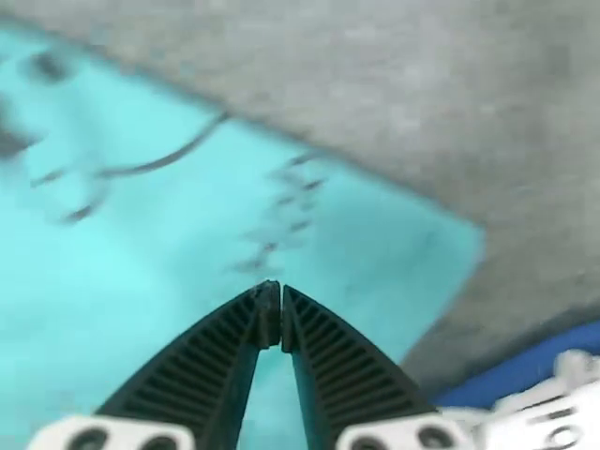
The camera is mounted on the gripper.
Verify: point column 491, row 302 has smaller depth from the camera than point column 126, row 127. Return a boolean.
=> False
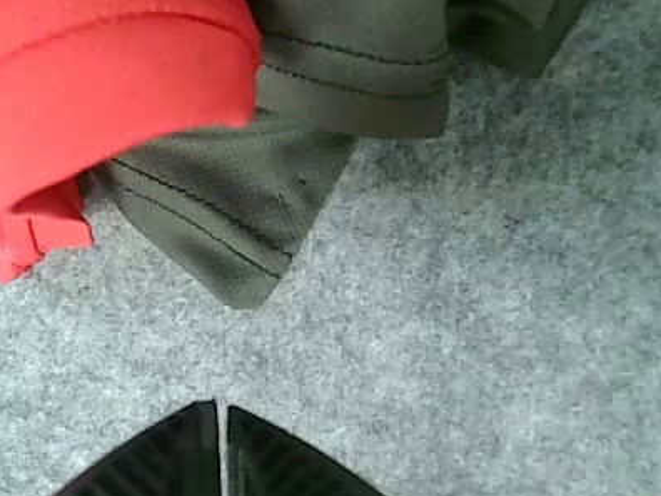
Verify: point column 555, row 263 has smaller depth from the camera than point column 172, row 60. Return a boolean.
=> False
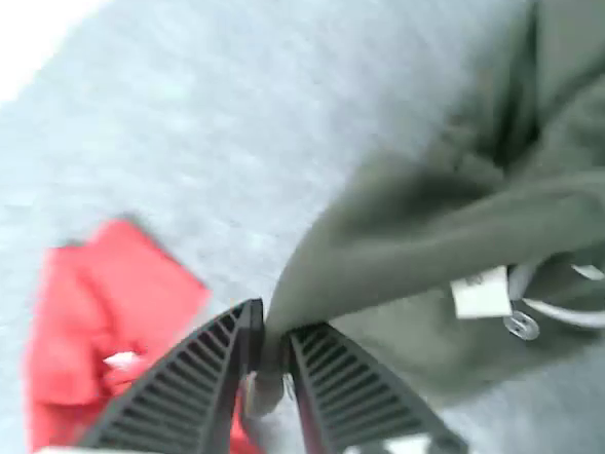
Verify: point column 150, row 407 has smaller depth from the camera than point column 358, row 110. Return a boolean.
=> True
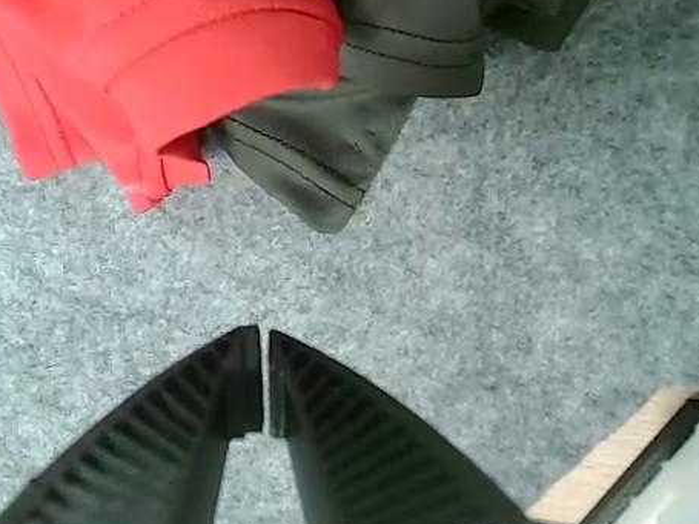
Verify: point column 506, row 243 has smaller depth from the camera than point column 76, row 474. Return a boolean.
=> False
